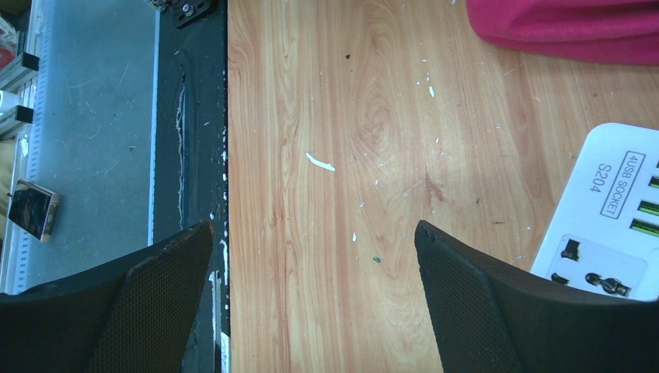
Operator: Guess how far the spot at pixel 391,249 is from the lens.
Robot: Depth: 9.8 in.
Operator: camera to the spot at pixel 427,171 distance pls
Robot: Around 9.6 in.
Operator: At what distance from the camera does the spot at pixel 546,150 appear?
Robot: I'd say 8.1 in.
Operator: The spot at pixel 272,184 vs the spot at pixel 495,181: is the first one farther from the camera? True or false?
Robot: true
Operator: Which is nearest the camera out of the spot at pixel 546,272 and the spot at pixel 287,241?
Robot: The spot at pixel 546,272 is the nearer one.
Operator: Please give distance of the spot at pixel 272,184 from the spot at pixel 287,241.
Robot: That's roughly 2.2 in.
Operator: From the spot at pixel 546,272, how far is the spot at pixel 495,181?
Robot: Roughly 2.6 in.
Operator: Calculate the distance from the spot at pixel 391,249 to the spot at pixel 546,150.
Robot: Straight line: 4.8 in.
